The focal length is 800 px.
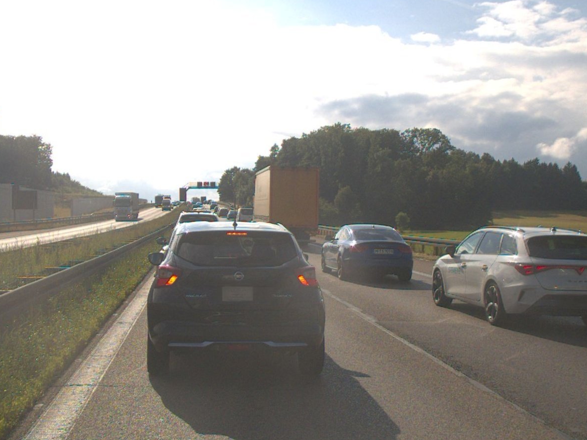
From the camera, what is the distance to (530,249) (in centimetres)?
1174

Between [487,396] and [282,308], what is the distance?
6.41 ft

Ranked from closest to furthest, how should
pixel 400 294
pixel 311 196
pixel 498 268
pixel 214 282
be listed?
pixel 214 282 → pixel 498 268 → pixel 400 294 → pixel 311 196

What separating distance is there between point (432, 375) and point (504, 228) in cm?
545

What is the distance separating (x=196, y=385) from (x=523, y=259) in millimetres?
6072

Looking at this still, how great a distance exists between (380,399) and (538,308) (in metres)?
5.18

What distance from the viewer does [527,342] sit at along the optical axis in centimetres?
1037

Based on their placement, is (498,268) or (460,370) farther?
(498,268)

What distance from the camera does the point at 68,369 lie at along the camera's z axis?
26.5 feet

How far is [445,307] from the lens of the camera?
1442cm

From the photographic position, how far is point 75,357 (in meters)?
8.63

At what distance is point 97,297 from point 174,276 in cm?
582

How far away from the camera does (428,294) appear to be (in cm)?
1681

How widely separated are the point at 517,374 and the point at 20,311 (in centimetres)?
525

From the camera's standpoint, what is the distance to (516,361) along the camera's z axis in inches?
350

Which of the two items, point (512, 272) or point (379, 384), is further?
point (512, 272)

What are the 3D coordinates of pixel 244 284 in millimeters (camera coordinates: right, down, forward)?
(-453, 568, 7393)

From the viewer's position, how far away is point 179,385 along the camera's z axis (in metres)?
7.39

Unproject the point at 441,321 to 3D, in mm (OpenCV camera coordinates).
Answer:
(2195, 1450, 12138)

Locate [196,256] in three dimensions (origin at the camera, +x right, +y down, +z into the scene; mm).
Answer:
(-924, 329, 7620)

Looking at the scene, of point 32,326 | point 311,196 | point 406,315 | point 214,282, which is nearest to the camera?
point 214,282

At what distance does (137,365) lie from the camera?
8.28m

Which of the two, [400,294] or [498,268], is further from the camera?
[400,294]
